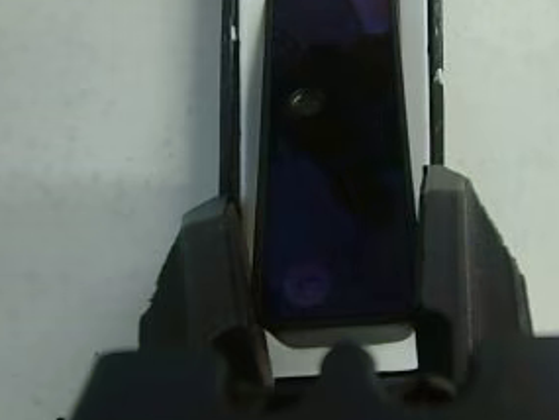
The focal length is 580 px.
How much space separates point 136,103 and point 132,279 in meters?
0.040

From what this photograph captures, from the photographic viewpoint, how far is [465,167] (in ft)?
0.474

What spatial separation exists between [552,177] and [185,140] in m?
0.094

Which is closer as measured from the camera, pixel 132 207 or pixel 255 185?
pixel 255 185

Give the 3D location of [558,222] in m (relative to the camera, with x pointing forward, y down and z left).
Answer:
(0.146, 0.003, -0.073)

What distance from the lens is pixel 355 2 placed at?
0.381 ft

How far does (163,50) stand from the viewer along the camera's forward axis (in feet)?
0.455

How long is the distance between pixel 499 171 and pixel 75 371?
110 millimetres

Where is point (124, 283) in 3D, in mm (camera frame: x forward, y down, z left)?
(134, 16, 34)

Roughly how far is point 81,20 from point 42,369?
7.7 centimetres

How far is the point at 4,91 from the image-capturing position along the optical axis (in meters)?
0.135

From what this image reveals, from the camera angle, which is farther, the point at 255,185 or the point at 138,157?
the point at 138,157

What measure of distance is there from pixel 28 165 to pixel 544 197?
0.406ft

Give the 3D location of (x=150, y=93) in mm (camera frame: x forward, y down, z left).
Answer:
(138, -26, 29)

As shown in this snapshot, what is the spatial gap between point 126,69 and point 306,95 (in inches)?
1.88

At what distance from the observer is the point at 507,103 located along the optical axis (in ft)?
0.482

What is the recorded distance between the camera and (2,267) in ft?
0.433

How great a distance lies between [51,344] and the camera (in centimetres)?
13.2

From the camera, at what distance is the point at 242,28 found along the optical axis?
118mm

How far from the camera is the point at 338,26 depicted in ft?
0.379

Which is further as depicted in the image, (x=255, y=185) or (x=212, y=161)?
(x=212, y=161)
